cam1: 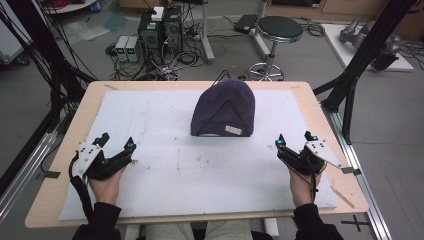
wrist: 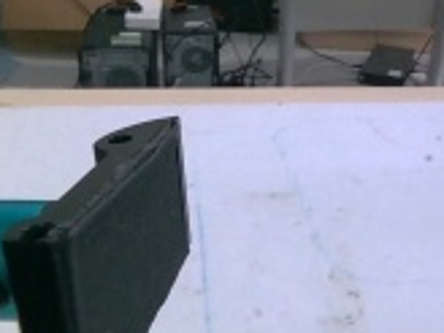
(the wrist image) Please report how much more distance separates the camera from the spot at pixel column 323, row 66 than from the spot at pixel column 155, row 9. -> Approx. 80.7 cm.
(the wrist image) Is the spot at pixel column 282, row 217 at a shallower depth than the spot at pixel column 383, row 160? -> Yes.
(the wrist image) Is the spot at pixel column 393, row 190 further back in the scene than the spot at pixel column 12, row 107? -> No.
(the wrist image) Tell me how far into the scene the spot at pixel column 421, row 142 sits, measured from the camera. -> Approx. 38.1 cm.
